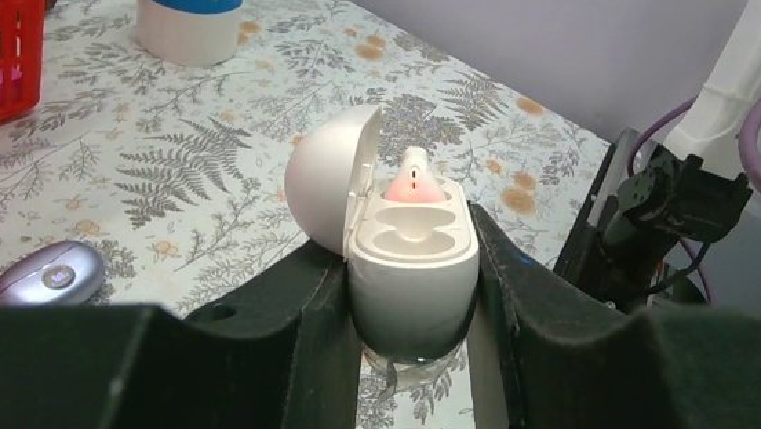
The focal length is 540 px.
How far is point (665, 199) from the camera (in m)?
0.462
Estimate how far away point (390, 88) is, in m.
0.694
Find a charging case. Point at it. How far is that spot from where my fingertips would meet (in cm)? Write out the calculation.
Where the fingertips would meet: at (415, 214), depth ≈ 14.9 cm
Charging case: at (411, 253), depth ≈ 9.7 cm
Ahead = object depth - fingertip depth = 9.7 - 14.9 = -5.2 cm
Right of the fingertips ≈ 0.0 cm
Down from the fingertips ≈ 0.1 cm
Straight-line distance = sqrt(ahead^2 + right^2 + down^2) = sqrt((-5.2)^2 + 0.0^2 + 0.1^2) = 5.2 cm
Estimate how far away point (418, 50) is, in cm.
80.0
